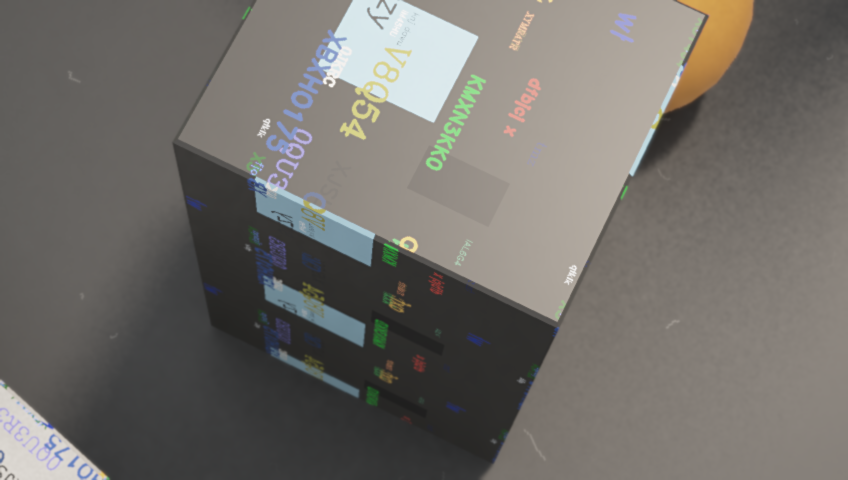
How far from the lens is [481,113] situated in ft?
1.105

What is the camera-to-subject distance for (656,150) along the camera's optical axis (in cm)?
47.5

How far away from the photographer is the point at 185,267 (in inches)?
18.08

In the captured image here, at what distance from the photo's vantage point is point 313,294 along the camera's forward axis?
383 millimetres

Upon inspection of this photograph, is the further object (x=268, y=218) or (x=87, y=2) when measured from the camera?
(x=87, y=2)

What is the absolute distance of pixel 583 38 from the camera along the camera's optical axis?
1.123 ft

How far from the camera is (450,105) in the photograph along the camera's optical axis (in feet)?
1.105

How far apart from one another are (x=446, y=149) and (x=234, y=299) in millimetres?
101

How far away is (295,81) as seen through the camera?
1.105ft

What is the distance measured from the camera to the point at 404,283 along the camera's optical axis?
0.345 meters

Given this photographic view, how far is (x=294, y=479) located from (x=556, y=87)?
146 millimetres

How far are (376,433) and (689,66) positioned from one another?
0.115 m

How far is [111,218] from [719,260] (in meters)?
0.152

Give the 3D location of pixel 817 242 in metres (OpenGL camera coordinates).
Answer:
(0.099, -0.001, -0.470)

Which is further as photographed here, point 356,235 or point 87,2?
point 87,2

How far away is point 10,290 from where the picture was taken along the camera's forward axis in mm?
455

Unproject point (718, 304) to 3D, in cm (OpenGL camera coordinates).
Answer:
(7.3, -1.6, -46.4)

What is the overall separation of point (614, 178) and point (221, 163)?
0.070 meters

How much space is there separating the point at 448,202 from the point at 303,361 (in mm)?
121

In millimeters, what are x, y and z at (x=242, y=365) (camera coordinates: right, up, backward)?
(-44, -30, -453)

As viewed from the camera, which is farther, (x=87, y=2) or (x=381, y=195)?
(x=87, y=2)
